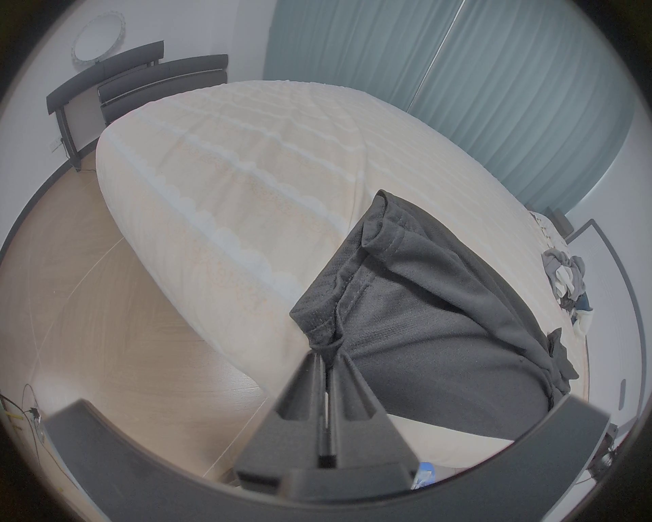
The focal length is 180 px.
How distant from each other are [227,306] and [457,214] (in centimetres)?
32.8

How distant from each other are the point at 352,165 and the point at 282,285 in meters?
0.189

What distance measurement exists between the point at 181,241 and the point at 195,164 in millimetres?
99

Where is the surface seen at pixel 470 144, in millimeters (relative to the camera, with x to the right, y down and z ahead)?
(1160, -930, 982)

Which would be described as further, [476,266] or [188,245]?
[476,266]

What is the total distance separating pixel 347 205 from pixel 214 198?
0.124 m

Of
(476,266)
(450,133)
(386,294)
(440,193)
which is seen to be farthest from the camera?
(450,133)

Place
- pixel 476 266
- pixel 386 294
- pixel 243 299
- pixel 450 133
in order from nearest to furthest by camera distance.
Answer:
pixel 243 299 < pixel 386 294 < pixel 476 266 < pixel 450 133

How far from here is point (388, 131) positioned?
15.00 inches

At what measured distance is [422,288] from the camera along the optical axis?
0.434ft

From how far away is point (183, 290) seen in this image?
10.6cm

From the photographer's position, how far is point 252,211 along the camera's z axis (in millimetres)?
136

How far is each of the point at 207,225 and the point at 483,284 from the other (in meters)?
0.274

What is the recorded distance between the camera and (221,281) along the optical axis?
10.3 cm

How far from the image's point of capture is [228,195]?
0.137 metres

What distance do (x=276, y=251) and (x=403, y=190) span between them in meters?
0.195

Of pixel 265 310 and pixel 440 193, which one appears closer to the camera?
pixel 265 310

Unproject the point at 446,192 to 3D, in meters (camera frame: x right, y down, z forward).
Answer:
(0.223, -0.127, 0.273)

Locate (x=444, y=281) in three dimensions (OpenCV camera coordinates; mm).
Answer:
(105, 18, 136)

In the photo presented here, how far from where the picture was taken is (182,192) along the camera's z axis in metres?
0.127

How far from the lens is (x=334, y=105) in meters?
0.391

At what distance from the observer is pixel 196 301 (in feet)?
0.340

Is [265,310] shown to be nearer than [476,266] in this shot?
Yes
